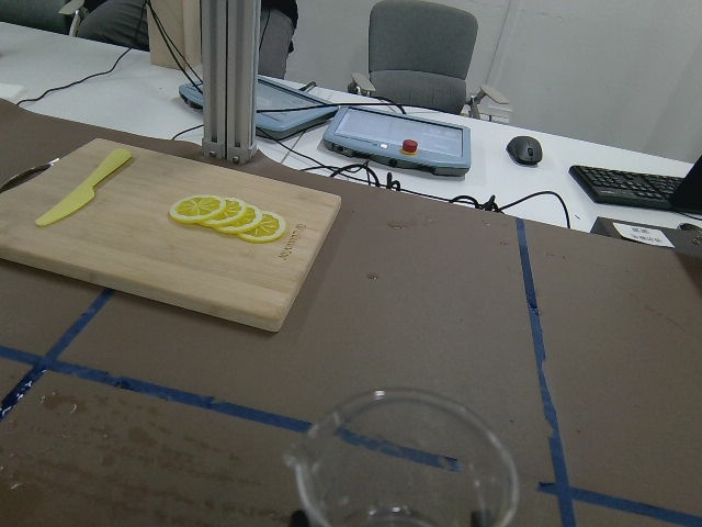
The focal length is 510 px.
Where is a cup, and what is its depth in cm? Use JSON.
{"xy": [398, 456], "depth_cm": 35.6}
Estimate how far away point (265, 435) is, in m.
0.36
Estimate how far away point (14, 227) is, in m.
0.48
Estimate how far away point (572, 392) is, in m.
0.44
